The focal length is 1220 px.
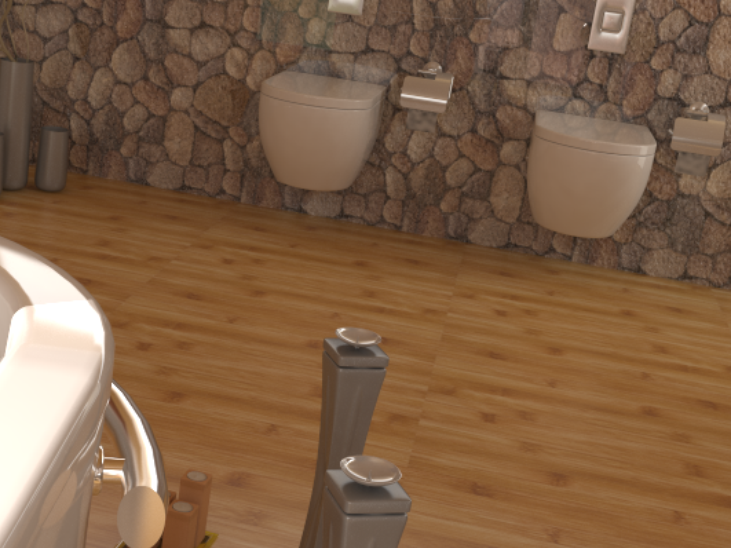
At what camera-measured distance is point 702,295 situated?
4.19 meters

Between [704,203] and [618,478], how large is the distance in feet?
5.94

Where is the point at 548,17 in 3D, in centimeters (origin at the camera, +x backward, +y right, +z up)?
(-413, 60, 86)

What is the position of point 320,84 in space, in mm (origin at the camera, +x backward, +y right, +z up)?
(-4051, -152, 629)

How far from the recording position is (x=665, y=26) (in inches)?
161

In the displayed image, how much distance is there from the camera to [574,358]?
3.35m

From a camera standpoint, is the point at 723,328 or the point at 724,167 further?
the point at 724,167

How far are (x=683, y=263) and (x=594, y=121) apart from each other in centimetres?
60

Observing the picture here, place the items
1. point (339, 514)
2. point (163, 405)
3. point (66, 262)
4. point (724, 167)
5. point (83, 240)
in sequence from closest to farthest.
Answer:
point (339, 514)
point (163, 405)
point (66, 262)
point (83, 240)
point (724, 167)

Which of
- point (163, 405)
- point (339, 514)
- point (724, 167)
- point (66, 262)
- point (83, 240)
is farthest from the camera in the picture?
point (724, 167)

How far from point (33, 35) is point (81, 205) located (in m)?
0.76

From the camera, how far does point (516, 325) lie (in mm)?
3557

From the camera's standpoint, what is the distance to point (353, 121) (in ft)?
12.7

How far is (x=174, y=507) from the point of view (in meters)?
2.00

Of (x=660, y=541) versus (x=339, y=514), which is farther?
(x=660, y=541)

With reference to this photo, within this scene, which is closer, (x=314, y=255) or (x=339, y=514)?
(x=339, y=514)

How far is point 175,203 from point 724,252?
189 centimetres

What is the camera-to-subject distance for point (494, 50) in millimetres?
4183

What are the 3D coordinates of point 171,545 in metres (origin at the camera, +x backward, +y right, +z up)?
(-2.01, -0.32, -0.45)

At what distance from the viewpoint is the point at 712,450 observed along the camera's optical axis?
9.45ft

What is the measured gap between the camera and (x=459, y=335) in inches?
134

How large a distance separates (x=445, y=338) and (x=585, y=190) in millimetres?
762

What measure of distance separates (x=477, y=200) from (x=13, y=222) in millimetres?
1599
